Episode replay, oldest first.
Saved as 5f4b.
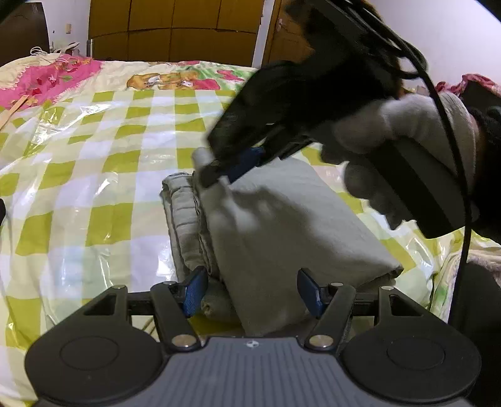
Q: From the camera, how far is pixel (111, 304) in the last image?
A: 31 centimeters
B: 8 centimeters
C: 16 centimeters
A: B
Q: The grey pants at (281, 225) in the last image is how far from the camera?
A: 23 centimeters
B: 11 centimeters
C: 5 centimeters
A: A
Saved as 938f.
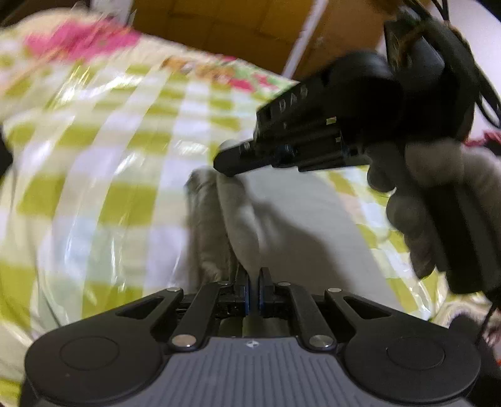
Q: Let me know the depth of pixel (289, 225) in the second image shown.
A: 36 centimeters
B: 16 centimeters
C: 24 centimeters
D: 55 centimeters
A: C
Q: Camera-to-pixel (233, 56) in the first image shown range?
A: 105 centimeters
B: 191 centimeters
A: B
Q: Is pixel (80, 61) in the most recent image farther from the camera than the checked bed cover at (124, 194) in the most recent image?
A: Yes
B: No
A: A
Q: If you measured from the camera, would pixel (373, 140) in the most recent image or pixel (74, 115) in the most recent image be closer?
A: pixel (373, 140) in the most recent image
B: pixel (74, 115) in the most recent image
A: A
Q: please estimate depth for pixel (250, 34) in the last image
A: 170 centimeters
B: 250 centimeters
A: A
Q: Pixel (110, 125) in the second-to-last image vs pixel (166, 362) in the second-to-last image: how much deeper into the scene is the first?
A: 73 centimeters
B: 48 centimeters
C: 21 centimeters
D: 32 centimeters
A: D
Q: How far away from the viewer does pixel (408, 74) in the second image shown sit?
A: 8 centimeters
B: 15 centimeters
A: A
